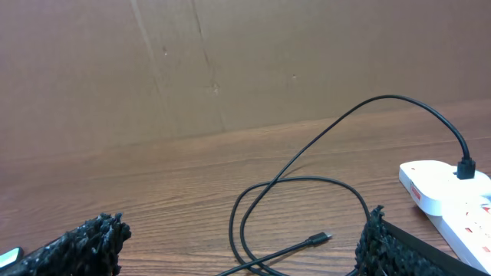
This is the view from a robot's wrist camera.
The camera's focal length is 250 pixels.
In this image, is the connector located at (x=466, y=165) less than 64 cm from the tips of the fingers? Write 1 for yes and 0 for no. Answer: 1
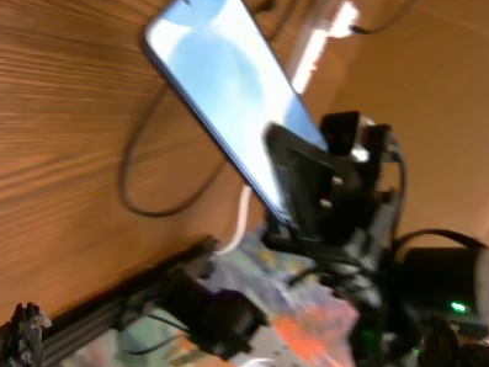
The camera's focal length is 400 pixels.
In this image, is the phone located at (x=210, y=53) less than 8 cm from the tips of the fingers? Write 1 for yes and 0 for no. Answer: 0
